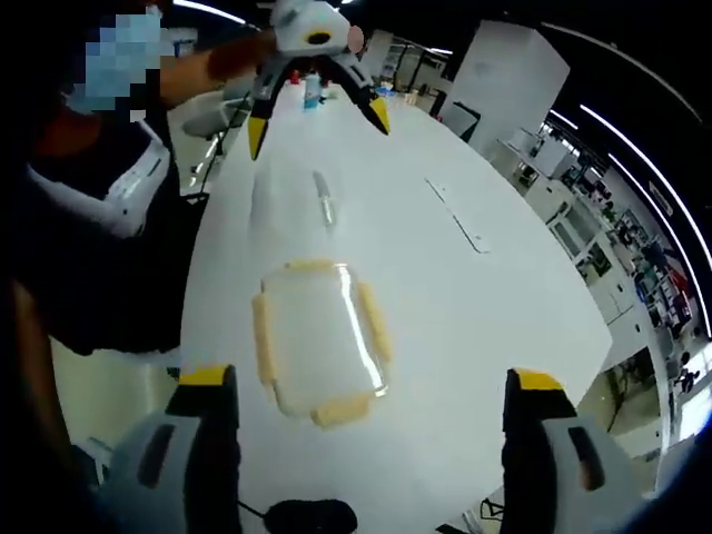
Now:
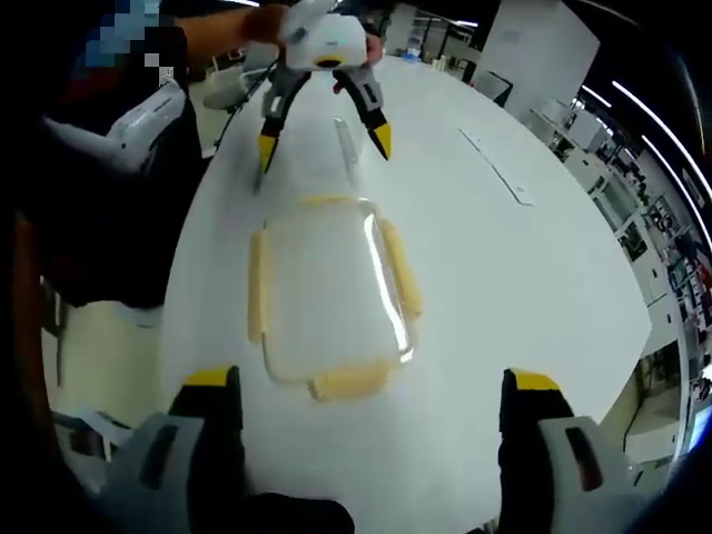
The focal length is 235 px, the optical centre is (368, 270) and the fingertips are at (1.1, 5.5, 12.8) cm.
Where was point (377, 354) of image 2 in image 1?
[360, 390]
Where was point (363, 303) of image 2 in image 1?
[346, 351]
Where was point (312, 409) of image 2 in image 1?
[316, 435]
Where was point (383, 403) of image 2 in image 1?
[367, 427]
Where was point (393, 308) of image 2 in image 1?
[368, 356]
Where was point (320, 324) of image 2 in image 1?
[316, 370]
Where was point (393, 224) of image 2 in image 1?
[367, 284]
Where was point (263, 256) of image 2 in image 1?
[267, 318]
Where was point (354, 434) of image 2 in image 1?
[348, 450]
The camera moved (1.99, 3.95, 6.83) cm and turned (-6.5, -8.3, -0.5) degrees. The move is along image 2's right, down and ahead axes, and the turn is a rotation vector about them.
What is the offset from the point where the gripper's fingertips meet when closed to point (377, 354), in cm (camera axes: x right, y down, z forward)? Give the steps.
In image 1: (360, 390)
Lens distortion: too large to triangulate
Estimated depth ≈ 20.6 cm
Right of the camera ≈ 0.8 cm
Down from the camera ≈ 7.7 cm
Offset = (right, down, depth) − fingertips = (0.8, 7.7, 20.6) − (1.1, 5.5, 12.8) = (-0.3, 2.2, 7.8) cm
Would the fingertips close on that exact spot? no
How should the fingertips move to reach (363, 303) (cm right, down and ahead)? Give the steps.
In image 1: (346, 351)
Lens distortion: too large to triangulate
Estimated depth ≈ 22.9 cm
Right of the camera = (x − centre x) × depth ÷ focal length = (363 − 368) × 22.9 ÷ 235 = -0.5 cm
Down from the camera = (y − centre y) × depth ÷ focal length = (303 − 270) × 22.9 ÷ 235 = 3.2 cm
Offset = (right, down, depth) − fingertips = (-0.5, 3.2, 22.9) − (1.1, 5.5, 12.8) = (-1.6, -2.3, 10.1) cm
Would the fingertips close on that exact spot? no
